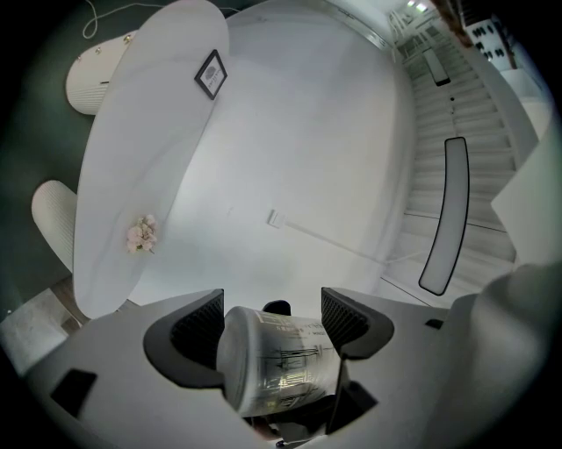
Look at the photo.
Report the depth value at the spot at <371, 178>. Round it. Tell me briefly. About 39 in from the camera.
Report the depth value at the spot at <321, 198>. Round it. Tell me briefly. About 36 in from the camera.
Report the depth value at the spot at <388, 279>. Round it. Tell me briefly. About 43 in from the camera.
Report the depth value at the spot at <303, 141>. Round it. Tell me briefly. About 32 in from the camera.
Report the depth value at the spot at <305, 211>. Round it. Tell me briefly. About 36 in from the camera.
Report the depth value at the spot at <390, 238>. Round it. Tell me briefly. About 44 in from the camera.
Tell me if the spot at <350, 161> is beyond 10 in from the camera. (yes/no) yes
